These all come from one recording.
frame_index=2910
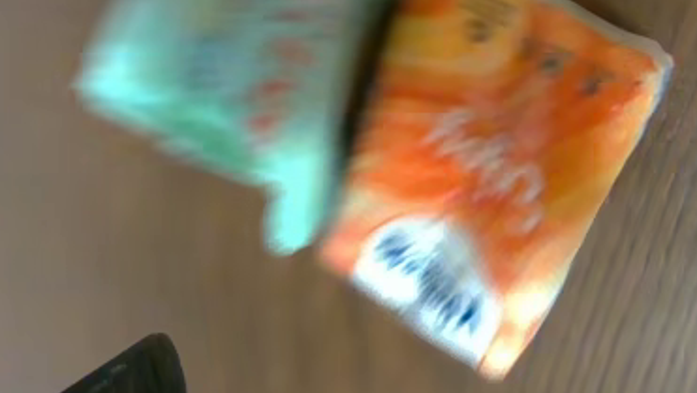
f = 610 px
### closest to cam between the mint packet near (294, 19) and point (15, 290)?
The mint packet near (294, 19).

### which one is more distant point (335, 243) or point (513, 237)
Point (335, 243).

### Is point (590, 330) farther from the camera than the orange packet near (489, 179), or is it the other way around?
Point (590, 330).

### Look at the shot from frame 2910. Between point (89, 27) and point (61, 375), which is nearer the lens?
Point (89, 27).

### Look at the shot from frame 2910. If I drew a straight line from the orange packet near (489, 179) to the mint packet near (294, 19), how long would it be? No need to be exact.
2in.

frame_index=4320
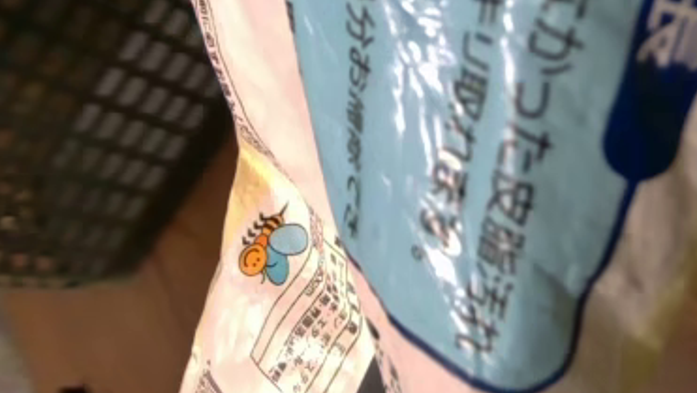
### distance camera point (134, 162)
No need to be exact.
23in.

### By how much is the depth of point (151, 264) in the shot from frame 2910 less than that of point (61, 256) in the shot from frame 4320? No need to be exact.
15in.

